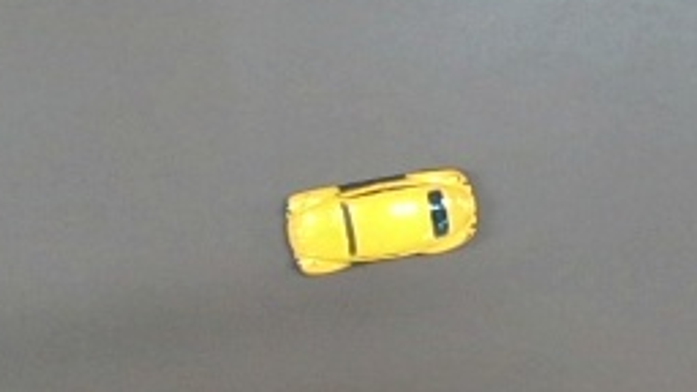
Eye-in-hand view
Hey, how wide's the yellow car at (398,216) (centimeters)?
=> 4.4 centimeters.
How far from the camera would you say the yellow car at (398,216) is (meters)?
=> 0.563 meters.
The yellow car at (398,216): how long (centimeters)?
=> 10.2 centimeters.
